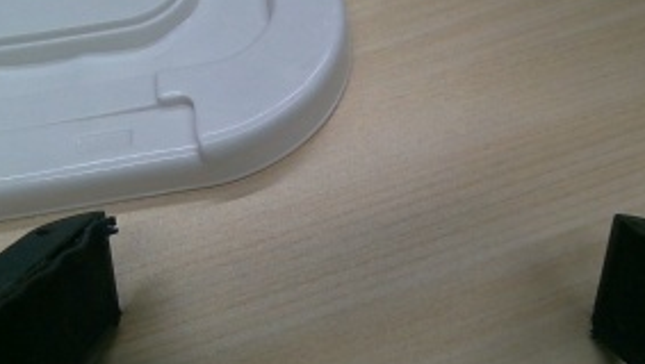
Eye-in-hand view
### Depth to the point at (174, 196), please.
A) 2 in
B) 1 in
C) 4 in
C) 4 in

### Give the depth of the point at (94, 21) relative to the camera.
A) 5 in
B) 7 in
A) 5 in

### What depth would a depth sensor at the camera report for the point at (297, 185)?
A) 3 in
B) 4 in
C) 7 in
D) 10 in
B) 4 in

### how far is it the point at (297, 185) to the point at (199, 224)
1 in

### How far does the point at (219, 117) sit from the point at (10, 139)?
2 in

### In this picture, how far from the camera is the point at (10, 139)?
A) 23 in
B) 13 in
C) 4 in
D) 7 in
C) 4 in

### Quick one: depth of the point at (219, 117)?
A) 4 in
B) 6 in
A) 4 in

